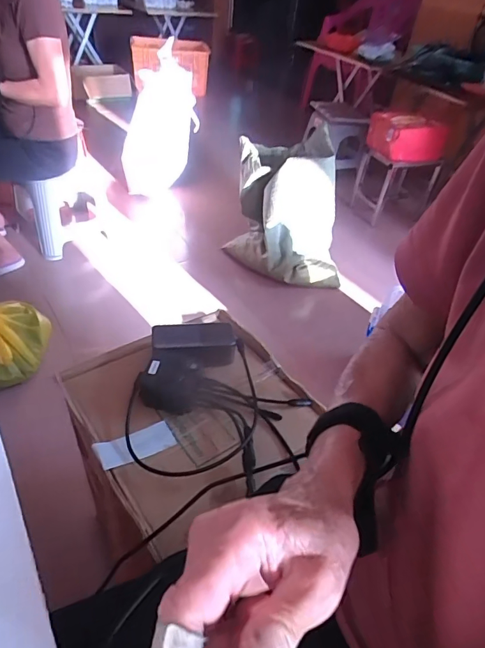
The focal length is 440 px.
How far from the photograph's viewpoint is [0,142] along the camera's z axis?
143.5 centimetres

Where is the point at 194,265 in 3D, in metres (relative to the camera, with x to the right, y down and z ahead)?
(-0.196, -0.238, 1.775)

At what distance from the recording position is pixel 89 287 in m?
1.746

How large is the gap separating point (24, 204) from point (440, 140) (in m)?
1.848

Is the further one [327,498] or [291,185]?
[291,185]

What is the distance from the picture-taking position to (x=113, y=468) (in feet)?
1.781

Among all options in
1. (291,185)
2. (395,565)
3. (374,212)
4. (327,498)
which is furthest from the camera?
(374,212)

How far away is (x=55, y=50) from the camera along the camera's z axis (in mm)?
1261

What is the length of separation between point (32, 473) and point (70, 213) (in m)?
1.463

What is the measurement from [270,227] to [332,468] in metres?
1.408

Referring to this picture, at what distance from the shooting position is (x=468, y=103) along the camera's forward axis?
7.293 feet

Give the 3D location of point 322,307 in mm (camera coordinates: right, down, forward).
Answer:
(308, -63, 1675)

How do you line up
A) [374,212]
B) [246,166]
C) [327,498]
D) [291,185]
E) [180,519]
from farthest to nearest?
1. [374,212]
2. [246,166]
3. [291,185]
4. [180,519]
5. [327,498]

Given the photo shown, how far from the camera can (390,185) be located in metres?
2.155

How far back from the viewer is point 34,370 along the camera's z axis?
122.0 centimetres

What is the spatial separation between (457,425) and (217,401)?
16.77 inches

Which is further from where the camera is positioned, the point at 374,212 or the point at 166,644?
the point at 374,212

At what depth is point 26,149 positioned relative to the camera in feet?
4.888

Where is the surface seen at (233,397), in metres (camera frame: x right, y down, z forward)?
(-0.013, 0.108, 0.638)

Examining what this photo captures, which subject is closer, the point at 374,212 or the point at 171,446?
the point at 171,446

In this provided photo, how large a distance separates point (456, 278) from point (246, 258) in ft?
4.808

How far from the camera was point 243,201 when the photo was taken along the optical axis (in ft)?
5.752

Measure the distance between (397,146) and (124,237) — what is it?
127.3 centimetres
